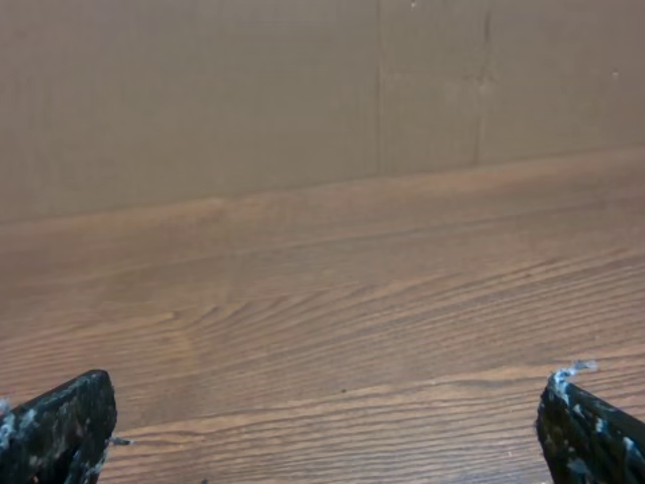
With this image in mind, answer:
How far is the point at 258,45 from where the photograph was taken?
0.529 meters

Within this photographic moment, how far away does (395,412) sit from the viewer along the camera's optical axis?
284 mm

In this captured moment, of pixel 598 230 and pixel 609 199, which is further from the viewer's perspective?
pixel 609 199

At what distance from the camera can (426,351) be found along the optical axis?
12.91 inches

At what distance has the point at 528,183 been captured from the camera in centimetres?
56.7

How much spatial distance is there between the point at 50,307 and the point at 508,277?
0.435 metres

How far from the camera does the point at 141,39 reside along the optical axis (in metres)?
0.511

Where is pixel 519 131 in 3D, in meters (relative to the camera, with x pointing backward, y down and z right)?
(-0.622, -0.160, 0.284)

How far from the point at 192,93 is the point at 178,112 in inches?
1.21

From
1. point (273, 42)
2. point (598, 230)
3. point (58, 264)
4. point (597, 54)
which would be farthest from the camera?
point (597, 54)

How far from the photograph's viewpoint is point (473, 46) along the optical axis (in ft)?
1.842

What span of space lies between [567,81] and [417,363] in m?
0.499

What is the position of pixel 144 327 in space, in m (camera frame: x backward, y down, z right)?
(-0.383, 0.074, -0.155)

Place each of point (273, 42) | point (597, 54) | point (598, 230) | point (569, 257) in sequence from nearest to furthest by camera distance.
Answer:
point (569, 257) < point (598, 230) < point (273, 42) < point (597, 54)

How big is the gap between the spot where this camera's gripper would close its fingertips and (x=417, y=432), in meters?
0.203

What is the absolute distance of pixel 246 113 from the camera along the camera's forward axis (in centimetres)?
56.5

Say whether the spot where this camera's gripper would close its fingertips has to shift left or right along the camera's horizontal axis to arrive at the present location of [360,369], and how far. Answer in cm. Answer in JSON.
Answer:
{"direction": "right", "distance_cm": 2.7}

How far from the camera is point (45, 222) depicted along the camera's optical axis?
1.931 ft

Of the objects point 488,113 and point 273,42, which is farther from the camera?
point 488,113

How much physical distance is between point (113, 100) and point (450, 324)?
471mm

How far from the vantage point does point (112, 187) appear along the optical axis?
1.923 feet

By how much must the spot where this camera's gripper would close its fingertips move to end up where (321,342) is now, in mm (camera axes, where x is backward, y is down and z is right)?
(-253, 46, -2)

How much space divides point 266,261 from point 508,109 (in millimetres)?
408

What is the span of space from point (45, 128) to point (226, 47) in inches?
9.70

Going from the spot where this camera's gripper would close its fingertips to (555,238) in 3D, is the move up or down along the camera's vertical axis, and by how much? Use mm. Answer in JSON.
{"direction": "up", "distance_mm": 38}

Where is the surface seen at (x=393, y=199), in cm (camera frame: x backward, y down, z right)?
(-56.1, -5.4, 9.1)

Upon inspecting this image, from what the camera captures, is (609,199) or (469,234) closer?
(469,234)
